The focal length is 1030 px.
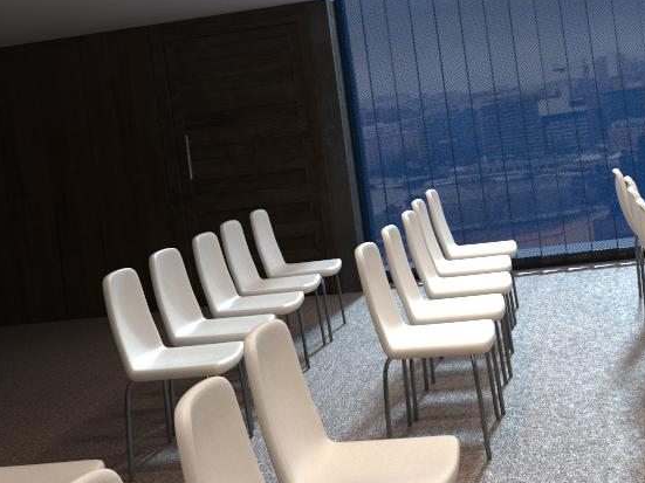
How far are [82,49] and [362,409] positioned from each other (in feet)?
16.1

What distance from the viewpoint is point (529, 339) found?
627cm

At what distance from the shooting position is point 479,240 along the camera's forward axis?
8.60 meters

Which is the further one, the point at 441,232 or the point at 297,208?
the point at 297,208

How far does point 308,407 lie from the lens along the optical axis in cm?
330

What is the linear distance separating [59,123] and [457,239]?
3.60 m

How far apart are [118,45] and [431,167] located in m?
2.89

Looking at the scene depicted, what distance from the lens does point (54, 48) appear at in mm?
8909

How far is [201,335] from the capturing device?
532 cm

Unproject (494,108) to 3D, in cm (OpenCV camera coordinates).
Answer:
(143, -110, 842)

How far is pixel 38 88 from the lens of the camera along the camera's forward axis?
9.00 meters

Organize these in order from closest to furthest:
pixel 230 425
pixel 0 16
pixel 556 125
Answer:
pixel 230 425
pixel 0 16
pixel 556 125

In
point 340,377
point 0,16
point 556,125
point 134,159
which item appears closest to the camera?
point 340,377

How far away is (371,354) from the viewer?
644cm

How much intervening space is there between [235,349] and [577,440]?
5.21 feet

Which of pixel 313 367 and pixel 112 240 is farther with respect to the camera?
pixel 112 240

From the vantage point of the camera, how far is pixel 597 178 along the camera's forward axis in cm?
831

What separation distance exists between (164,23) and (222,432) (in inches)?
260

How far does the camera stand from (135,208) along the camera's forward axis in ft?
29.4

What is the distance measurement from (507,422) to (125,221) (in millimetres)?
5003

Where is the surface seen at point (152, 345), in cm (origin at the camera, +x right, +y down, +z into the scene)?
(-81, 49, 505)

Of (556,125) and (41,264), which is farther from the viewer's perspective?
(41,264)

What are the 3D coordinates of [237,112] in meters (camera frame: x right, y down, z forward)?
(-0.73, -1.10, 8.70)
